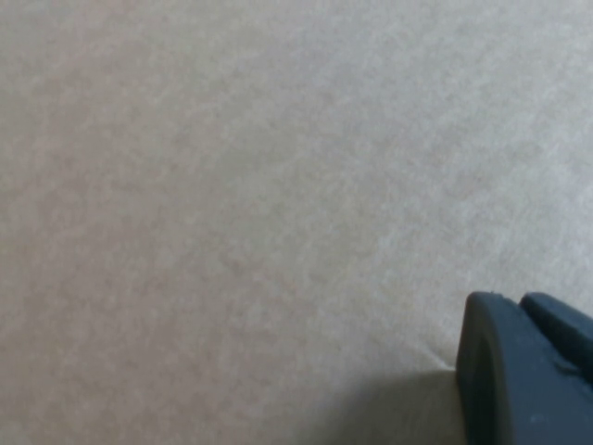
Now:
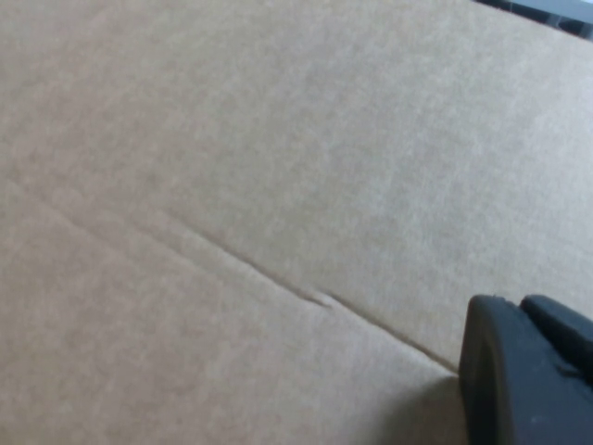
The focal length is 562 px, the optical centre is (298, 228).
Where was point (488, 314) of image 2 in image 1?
on the gripper
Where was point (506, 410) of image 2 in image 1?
on the gripper
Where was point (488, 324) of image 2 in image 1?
on the gripper
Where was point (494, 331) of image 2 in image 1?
on the gripper
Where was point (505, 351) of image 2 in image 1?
on the gripper
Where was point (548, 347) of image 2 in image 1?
on the gripper
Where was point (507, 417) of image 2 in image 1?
on the gripper
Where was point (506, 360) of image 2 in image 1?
on the gripper
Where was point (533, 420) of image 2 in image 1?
on the gripper
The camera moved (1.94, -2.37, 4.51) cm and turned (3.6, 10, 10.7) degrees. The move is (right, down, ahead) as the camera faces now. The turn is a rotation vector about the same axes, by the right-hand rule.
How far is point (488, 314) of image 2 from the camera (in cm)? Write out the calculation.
Match in image 1: it moves with the camera, so can't triangulate
Depth ≈ 11.0 cm
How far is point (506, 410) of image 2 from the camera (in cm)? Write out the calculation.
Match in image 1: it moves with the camera, so can't triangulate
Depth ≈ 7.9 cm
